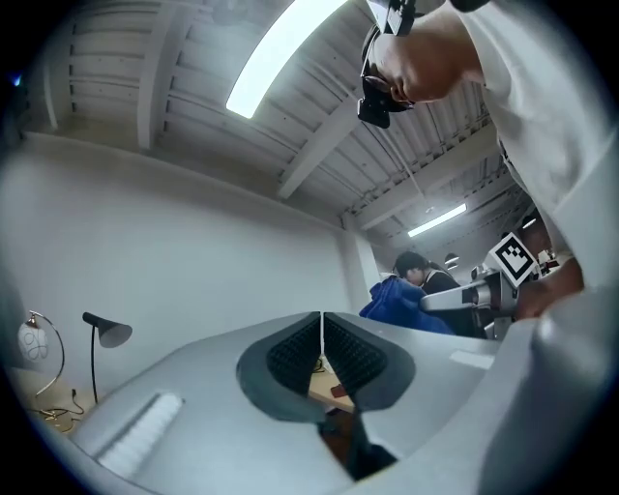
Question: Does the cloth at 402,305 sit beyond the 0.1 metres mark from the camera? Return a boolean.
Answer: true

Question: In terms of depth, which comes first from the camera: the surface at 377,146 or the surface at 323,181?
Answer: the surface at 377,146

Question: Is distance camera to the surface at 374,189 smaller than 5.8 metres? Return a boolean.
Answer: true

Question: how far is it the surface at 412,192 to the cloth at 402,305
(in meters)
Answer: roughly 2.90 metres

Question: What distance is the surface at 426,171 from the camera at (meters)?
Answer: roughly 2.12 metres

